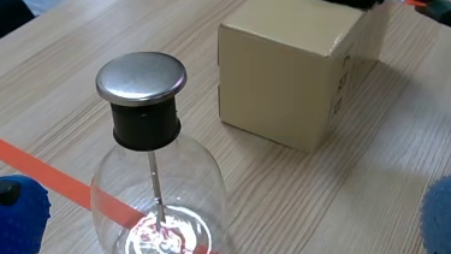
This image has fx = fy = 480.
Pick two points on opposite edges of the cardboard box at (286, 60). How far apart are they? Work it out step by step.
Real size ≈ 13.0 cm
Edge pixels: (240, 127), (327, 3)
Size in the image = √((327 - 240)² + (127 - 3)²) = 151 px
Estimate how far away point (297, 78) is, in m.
0.376
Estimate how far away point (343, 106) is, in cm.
45.1
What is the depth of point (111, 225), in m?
0.302
